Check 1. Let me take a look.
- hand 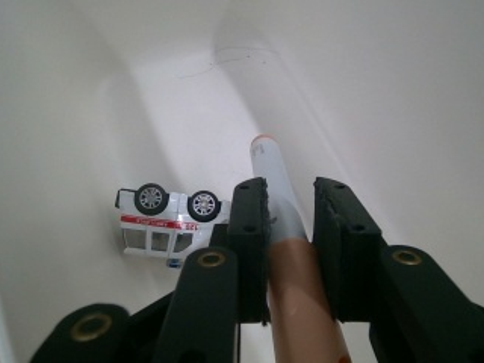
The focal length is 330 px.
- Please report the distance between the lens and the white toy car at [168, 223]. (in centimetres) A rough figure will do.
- Around 18 centimetres
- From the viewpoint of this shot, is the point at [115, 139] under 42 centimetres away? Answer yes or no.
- Yes
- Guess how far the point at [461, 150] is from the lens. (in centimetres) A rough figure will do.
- Around 16 centimetres
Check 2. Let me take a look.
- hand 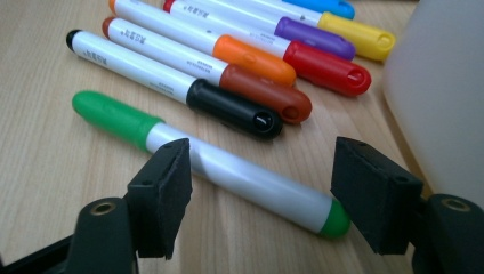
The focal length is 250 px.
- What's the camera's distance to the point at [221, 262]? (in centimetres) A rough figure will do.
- Around 10 centimetres
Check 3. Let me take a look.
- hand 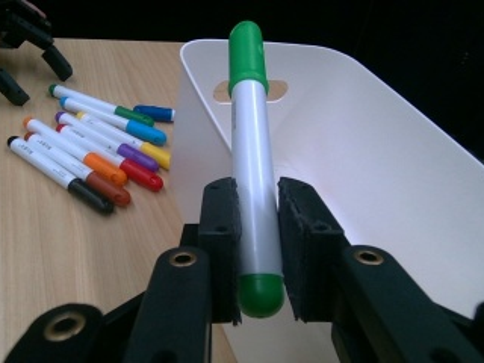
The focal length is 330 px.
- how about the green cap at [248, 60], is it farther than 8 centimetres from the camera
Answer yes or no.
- Yes
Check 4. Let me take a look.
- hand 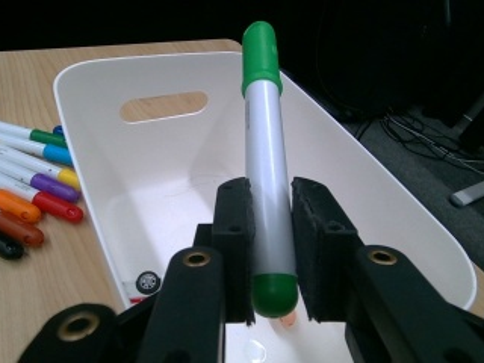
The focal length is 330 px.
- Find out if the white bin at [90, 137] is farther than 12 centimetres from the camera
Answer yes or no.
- Yes
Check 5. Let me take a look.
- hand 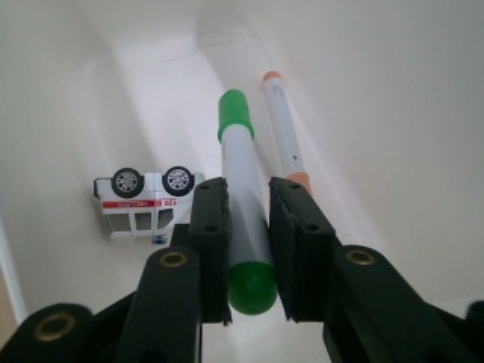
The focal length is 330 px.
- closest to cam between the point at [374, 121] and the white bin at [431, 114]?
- The white bin at [431, 114]
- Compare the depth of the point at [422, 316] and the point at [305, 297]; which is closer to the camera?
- The point at [422, 316]
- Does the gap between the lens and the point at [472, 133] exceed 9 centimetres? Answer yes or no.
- Yes
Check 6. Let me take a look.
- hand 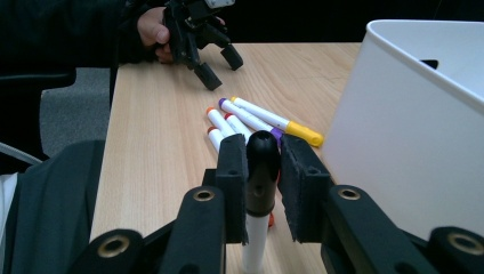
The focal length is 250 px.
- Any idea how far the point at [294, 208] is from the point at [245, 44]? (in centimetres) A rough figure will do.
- Around 49 centimetres
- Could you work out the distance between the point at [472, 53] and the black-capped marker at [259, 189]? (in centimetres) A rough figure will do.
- Around 30 centimetres
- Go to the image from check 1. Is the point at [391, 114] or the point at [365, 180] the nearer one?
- The point at [391, 114]
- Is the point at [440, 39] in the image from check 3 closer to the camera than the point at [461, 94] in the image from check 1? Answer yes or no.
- No
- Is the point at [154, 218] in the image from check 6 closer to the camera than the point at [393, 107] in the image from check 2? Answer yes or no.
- No
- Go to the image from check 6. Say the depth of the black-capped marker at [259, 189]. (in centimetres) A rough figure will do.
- Around 10 centimetres
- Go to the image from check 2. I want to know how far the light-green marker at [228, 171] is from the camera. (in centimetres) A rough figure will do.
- Around 10 centimetres
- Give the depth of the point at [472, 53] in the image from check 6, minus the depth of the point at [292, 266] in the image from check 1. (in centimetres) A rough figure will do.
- 17 centimetres
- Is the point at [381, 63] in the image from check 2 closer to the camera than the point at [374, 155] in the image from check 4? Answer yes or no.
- Yes
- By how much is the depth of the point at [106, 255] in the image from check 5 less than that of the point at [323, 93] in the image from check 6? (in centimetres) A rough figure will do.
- 21 centimetres
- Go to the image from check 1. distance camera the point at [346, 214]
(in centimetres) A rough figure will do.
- Around 7 centimetres
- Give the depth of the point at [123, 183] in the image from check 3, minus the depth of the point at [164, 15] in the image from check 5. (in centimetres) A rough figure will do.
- 8 centimetres
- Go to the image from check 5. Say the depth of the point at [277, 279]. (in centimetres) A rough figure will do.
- Around 9 centimetres
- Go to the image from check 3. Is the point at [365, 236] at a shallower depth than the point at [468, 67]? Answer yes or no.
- Yes
